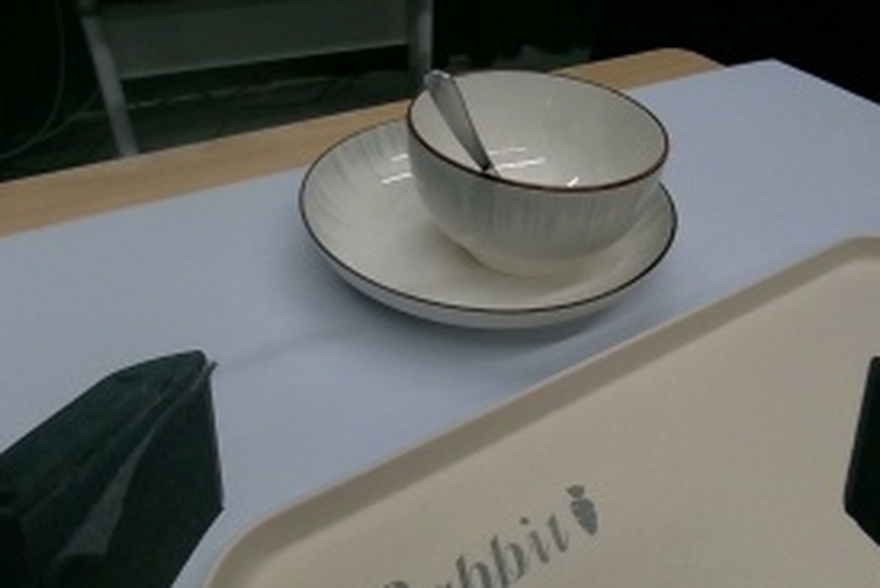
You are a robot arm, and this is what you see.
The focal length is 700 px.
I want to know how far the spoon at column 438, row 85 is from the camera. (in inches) 12.1 in.
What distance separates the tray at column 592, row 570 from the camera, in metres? 0.224 m.
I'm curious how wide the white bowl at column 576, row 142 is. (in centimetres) 10.1 cm.
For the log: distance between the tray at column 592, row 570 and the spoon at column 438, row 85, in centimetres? 21.3 cm.
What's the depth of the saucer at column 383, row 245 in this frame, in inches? 13.5 in.
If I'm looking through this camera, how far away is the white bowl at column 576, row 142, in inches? 13.5 in.
